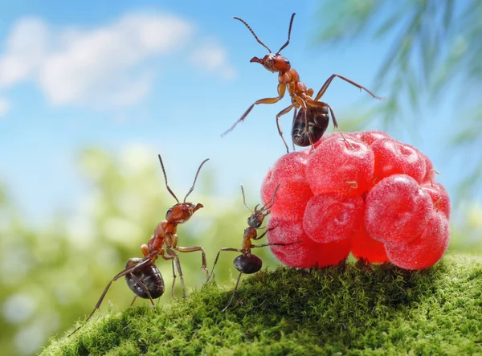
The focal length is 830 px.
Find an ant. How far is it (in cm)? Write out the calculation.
Location: (155, 249)
Endpoints: (71, 334), (208, 159)
Apparent span = sqrt((208 - 71)^2 + (334 - 159)^2) = 222 px
Physical span ≈ 1.3 cm
Distance from the camera = focal length * physical span / apparent span = 830 * 1.3 / 222 = 4.9 cm
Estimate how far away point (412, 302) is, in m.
0.046
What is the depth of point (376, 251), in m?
0.049
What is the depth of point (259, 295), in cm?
4.7
